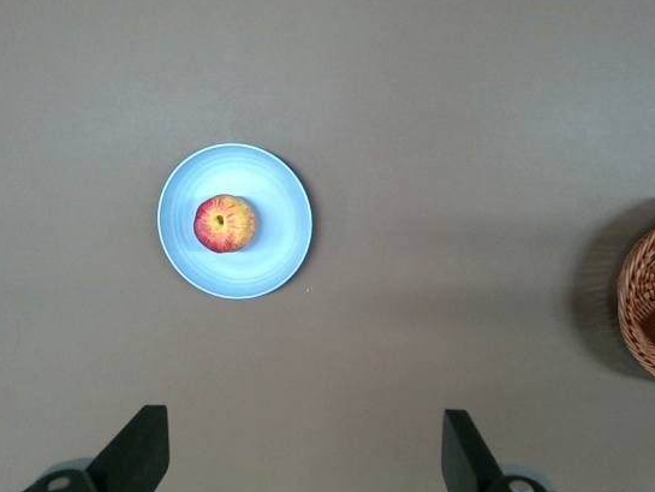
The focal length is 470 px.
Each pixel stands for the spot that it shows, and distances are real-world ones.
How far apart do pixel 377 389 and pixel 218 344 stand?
23.3 centimetres

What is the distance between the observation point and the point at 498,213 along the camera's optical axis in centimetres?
60.4

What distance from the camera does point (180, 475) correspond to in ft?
2.25

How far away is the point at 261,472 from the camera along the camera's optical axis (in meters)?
0.68

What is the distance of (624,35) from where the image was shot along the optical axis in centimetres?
56.4

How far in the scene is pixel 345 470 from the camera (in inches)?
26.46

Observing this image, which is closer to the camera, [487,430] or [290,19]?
[290,19]

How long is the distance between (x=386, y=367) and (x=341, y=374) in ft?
0.21

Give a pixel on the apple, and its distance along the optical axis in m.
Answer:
(225, 221), 0.558 m

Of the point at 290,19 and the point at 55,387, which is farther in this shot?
the point at 55,387

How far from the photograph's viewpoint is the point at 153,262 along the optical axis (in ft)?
2.09

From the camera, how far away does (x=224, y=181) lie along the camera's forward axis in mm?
611

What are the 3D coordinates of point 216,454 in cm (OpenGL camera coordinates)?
(-16.3, -30.7, -67.8)

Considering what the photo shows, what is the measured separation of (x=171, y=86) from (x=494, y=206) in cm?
44.3

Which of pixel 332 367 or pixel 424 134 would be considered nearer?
pixel 424 134

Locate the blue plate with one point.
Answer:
(273,256)

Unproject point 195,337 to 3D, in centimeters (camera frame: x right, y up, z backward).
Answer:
(-18.5, -12.8, -65.1)

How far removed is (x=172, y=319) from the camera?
64.9cm

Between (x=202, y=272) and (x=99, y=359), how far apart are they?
20.9 cm
